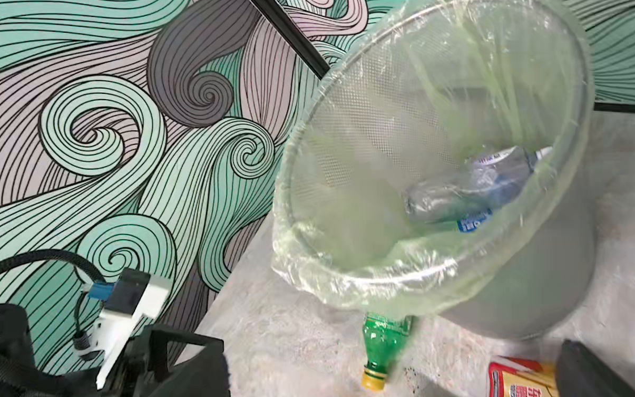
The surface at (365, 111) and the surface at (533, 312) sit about 261 mm from each other.
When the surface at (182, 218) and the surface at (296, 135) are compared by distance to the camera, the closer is the surface at (296, 135).
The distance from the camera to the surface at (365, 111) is 392 mm.
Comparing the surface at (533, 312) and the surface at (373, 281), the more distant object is the surface at (533, 312).
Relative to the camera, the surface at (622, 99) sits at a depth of 419 mm.
